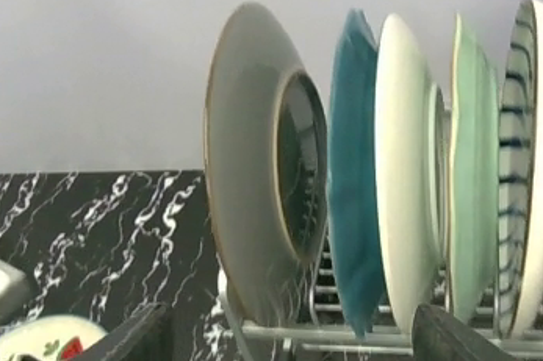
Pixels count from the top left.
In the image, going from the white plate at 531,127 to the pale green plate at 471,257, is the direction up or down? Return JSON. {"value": "down"}
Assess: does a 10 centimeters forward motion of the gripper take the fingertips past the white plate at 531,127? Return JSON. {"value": false}
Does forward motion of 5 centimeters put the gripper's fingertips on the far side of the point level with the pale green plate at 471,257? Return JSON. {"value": false}
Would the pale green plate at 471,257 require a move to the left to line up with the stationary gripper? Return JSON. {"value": true}
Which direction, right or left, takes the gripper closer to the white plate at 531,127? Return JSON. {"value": "right"}
